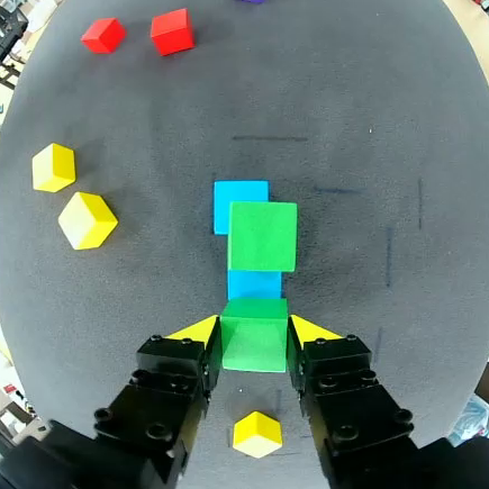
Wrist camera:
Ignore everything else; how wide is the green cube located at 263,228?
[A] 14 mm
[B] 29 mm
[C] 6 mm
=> B
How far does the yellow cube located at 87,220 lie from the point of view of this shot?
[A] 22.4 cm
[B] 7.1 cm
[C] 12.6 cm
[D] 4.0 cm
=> C
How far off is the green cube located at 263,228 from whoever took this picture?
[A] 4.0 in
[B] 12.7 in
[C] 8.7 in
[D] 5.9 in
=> A
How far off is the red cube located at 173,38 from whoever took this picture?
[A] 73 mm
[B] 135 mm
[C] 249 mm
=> B
